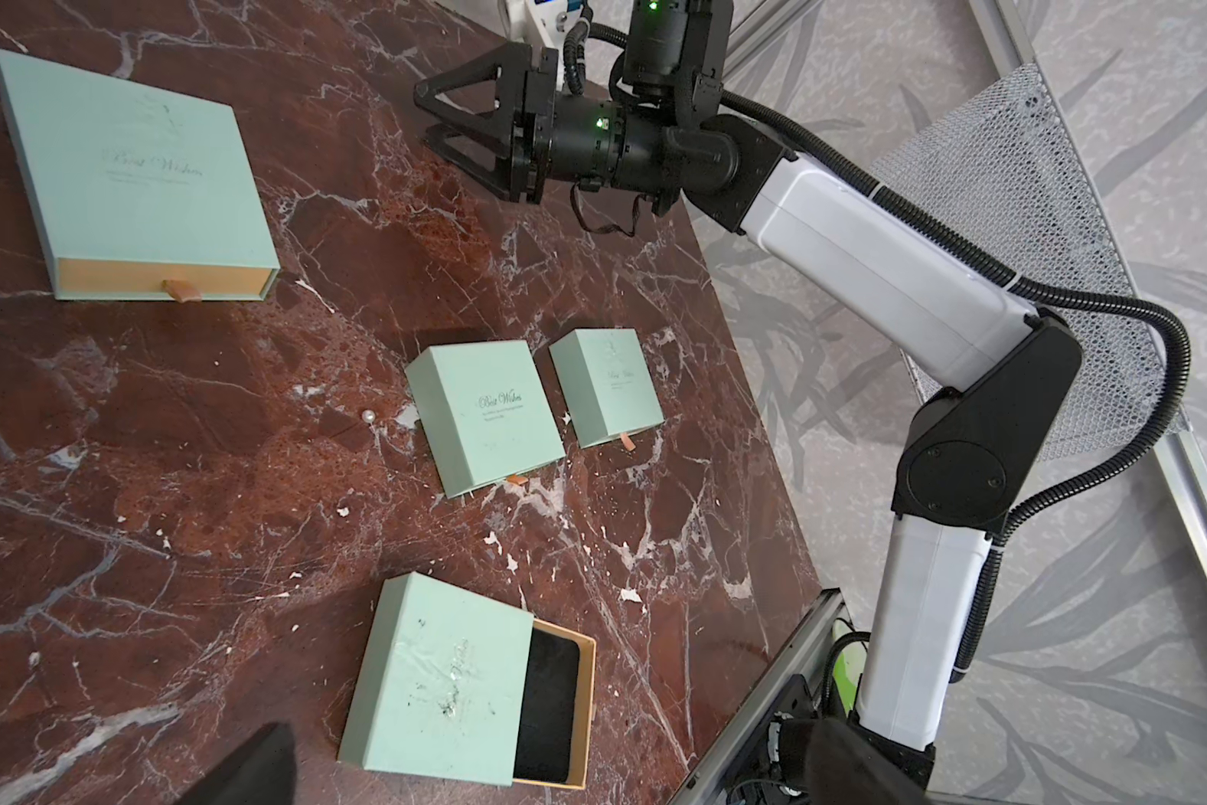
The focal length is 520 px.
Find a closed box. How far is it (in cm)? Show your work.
Pixel: (486, 419)
Opposite edges: (461, 344), (507, 477)
Apparent size = sqrt((507 - 461)^2 + (477 - 344)^2) = 141 px
Actual size: about 9.1 cm
Depth = focal length * actual size / apparent size = 520 * 9.1 / 141 = 33.6 cm
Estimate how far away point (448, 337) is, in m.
0.395
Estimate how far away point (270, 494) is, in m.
0.281
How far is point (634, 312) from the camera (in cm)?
59.2
